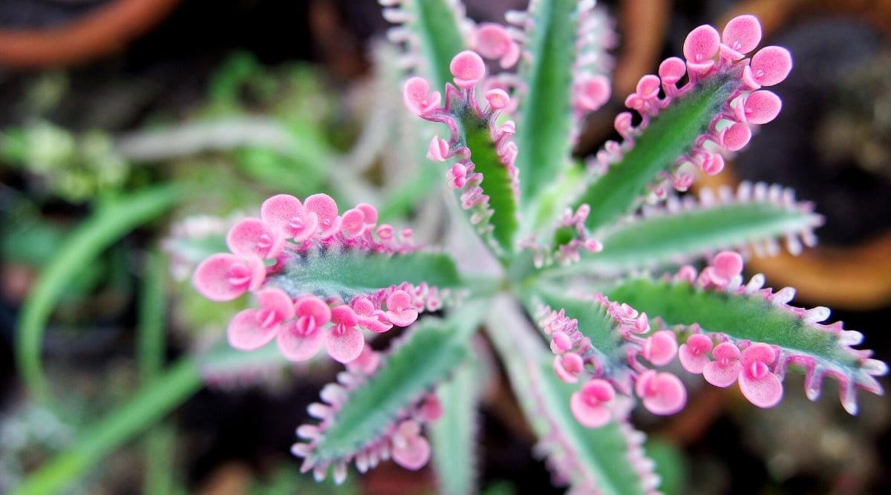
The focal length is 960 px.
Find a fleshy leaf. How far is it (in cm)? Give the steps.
Pixel: (753, 331)
Endpoints: (622, 283), (881, 390)
Size in the image = √((881 - 622)² + (390 - 283)²) = 280 px
Physical size ≈ 3.9 cm
Distance = focal length × physical size / size in the image = 960 × 3.9 / 280 = 13.4 cm
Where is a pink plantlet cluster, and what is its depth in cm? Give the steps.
Pixel: (298, 306)
Endpoints: (197, 267), (442, 294)
Size in the image = √((442 - 197)² + (294 - 267)²) = 246 px
Physical size ≈ 3.2 cm
Distance = focal length × physical size / size in the image = 960 × 3.2 / 246 = 12.5 cm
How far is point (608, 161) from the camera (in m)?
0.163
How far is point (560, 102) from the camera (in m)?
0.176
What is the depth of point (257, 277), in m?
0.122
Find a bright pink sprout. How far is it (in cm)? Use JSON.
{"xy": [228, 276], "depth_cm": 12.4}
